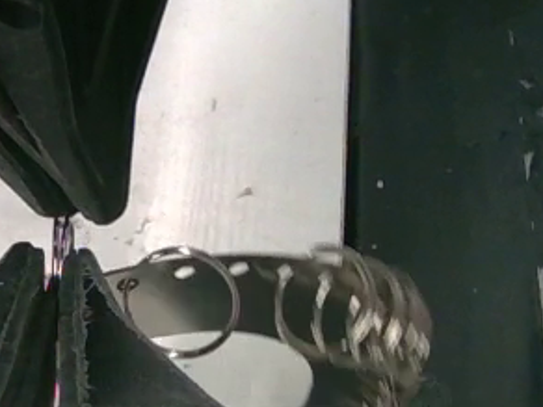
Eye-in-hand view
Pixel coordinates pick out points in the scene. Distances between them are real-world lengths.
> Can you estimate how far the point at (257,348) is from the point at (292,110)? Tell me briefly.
Roughly 110 millimetres in a straight line.
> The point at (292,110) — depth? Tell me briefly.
About 356 millimetres.
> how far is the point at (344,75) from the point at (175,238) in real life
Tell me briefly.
My estimate is 108 millimetres.
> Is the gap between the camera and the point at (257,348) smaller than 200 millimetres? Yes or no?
No.
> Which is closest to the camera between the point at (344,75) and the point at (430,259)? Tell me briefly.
The point at (430,259), it seems.
